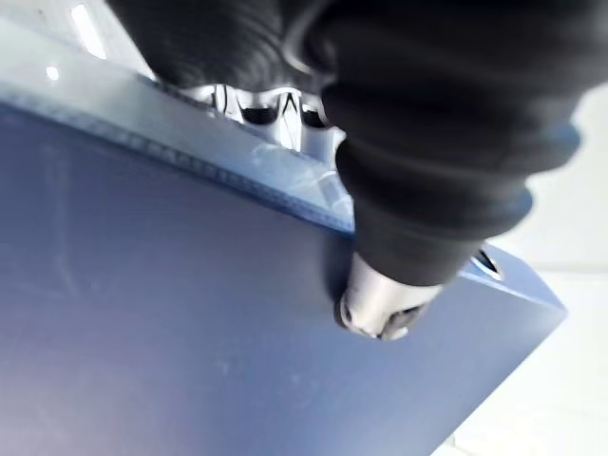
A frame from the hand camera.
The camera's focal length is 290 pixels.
Q1. how much further back is point <428, 335> compared to point <314, 182>
A. 1.5 inches
B. 3.3 inches
C. 0.7 inches
D. 0.3 inches
A1. A

Q2. Estimate the camera's range to point <396, 314>.
A. 2.2 inches
B. 3.5 inches
A2. B

Q3. Depth of point <155, 349> from the viewer?
A. 3.4 inches
B. 5.1 inches
A3. A

Q4. Out of point <15, 398> and point <457, 374>, which one is the farther away?
A. point <15, 398>
B. point <457, 374>
A4. B

Q5. Find the distance between point <386, 180> and the camera.
A. 9.6 inches
B. 5.0 inches
C. 2.5 inches
D. 1.3 inches
A5. C

